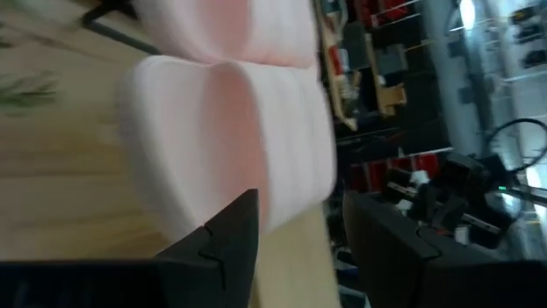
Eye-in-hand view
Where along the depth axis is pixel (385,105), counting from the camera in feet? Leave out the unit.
13.7
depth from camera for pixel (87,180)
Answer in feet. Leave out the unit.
0.9
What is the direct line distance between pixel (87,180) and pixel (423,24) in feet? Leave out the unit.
15.5
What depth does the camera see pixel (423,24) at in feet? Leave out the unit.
13.0
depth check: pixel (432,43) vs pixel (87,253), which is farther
pixel (432,43)
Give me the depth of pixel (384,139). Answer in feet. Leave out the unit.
13.6
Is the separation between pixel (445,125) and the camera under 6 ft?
no
